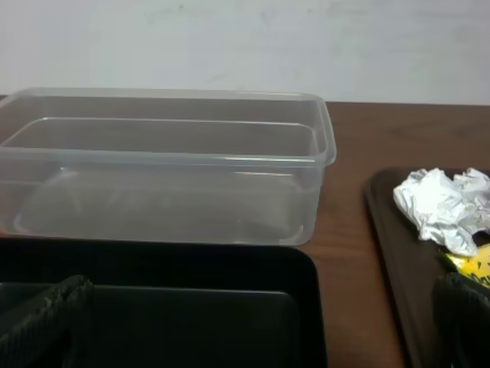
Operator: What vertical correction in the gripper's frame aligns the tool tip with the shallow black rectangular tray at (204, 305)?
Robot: It's 145 millimetres down.
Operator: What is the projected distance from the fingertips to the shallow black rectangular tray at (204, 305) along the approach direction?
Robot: Approx. 131 millimetres.
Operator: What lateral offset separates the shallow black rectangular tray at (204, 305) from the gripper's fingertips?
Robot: My estimate is 44 millimetres left.
